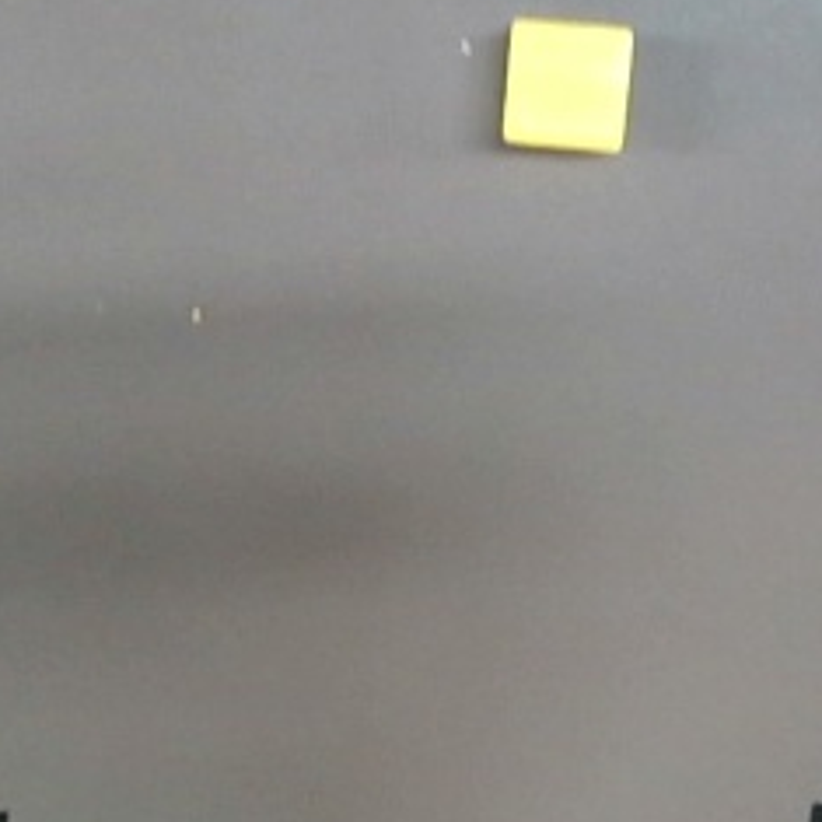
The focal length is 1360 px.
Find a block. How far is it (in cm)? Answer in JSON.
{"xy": [568, 82], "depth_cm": 55.4}
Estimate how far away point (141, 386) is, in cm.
63.5
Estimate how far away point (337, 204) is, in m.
0.62
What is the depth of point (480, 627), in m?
0.65
